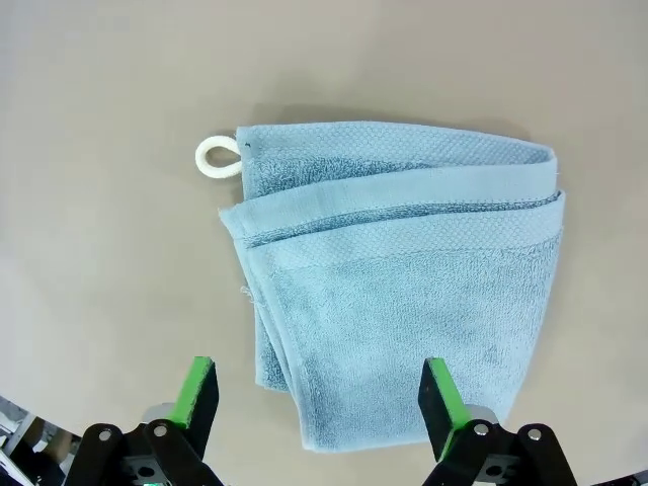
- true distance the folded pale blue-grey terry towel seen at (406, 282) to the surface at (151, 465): 5.9 inches.
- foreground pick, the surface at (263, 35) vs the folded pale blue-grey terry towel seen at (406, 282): The surface at (263, 35).
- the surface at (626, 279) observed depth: 7.4 inches.
